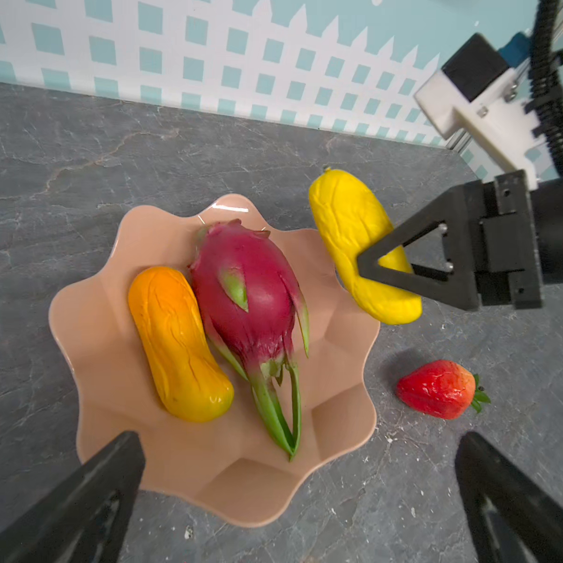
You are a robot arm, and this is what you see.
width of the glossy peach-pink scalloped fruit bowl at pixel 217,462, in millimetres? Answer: 240 millimetres.
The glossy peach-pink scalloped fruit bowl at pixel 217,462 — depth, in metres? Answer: 0.221 metres.
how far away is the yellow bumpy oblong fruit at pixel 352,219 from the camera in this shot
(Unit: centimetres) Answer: 22.2 centimetres.
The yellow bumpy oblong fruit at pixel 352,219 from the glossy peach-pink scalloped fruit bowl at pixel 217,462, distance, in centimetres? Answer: 18.5 centimetres.
